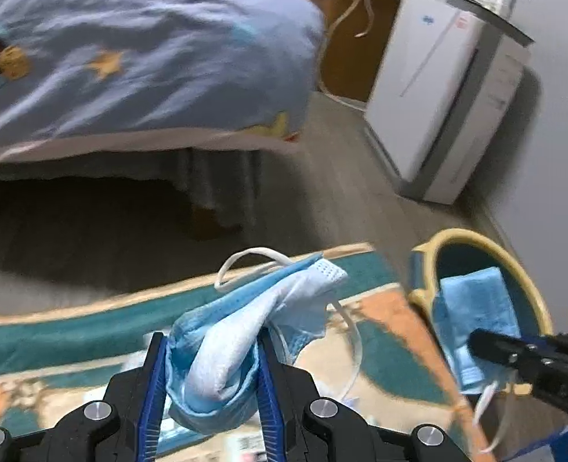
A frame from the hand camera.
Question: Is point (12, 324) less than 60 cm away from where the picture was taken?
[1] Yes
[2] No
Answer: [1]

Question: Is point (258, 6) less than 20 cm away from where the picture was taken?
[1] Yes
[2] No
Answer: [2]

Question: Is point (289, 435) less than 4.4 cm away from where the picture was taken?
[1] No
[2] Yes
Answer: [1]

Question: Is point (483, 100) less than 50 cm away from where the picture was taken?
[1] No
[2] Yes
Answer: [1]

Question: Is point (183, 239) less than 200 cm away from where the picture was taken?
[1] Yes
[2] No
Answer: [1]

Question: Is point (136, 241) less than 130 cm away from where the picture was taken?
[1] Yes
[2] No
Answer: [1]

